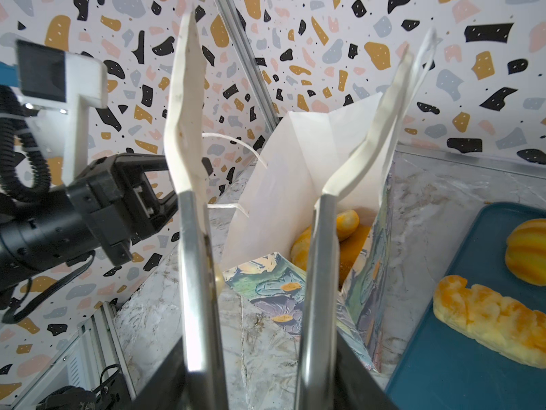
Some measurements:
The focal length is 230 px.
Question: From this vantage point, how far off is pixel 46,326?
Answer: I'd say 534 mm.

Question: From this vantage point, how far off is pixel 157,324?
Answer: I'd say 507 mm.

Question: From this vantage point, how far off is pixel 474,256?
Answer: I'd say 364 mm.

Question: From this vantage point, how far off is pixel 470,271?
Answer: I'd say 353 mm.

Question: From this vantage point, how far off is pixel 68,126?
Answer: I'd say 155 mm.

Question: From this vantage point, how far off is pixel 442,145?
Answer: I'd say 516 mm.

